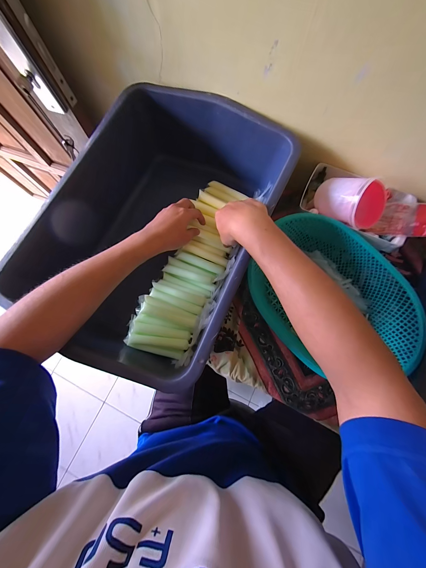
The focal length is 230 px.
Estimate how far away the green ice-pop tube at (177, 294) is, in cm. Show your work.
Endpoints: (152, 284), (206, 302)
True size ≈ 11.1 cm
Apparent size = √((206 - 152)² + (302 - 284)²) = 57 px
Distance from the camera = focal length × true size / apparent size = 230 × 11.1 / 57 = 44.8 cm
